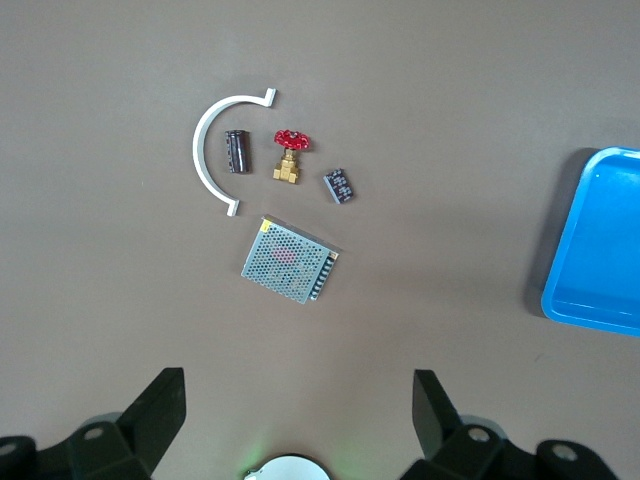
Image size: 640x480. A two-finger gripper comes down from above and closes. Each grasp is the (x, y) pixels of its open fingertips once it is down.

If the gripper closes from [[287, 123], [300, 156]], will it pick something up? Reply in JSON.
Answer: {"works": true}

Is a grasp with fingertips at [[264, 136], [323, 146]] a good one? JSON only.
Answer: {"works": true}

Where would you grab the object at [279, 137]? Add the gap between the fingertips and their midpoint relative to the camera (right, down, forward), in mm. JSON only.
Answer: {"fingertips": [[290, 155], [296, 125]], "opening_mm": 44, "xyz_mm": [-43, -153, 570]}

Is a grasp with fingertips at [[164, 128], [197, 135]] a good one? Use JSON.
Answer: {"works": false, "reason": "finger_hits_object"}

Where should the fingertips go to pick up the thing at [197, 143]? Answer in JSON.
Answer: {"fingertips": [[192, 131], [211, 138]]}

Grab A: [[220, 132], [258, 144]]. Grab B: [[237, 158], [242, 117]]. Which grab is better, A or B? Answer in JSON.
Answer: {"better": "A", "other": "finger_hits_object"}

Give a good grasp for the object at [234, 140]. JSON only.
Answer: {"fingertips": [[226, 152], [254, 150]]}

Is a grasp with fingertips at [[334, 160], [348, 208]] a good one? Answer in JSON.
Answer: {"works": true}

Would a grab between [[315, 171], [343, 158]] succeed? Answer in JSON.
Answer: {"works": false, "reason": "slips"}

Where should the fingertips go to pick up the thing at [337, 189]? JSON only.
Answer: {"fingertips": [[325, 192], [353, 178]]}

